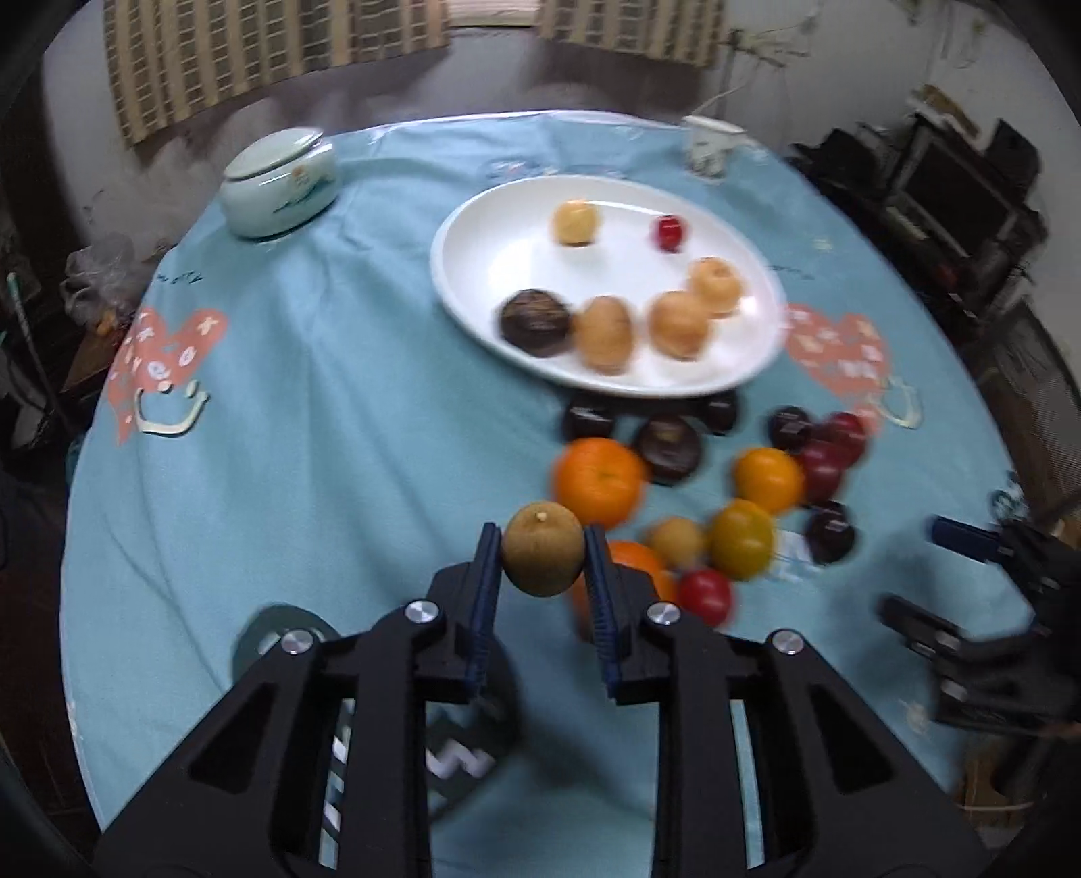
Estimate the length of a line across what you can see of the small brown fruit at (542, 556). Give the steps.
Actual size ≈ 3.0 cm
Edge pixels: (542, 501), (542, 597)
Size in pixels = 597 - 501 = 96 px
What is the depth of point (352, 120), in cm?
75.0
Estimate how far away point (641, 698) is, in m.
0.067
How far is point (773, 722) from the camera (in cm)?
4.9
